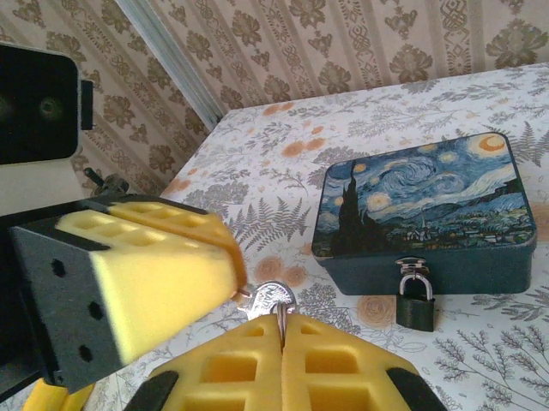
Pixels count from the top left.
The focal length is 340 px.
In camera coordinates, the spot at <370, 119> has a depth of 0.54 meters.
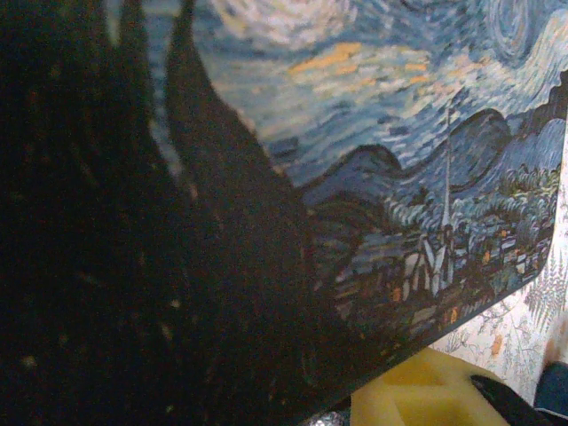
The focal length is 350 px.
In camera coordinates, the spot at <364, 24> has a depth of 0.05 meters.
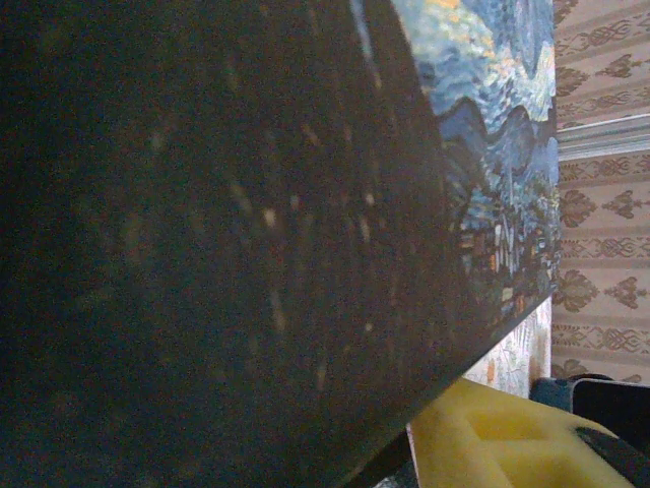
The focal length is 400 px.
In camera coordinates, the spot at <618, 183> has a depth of 0.64 meters.
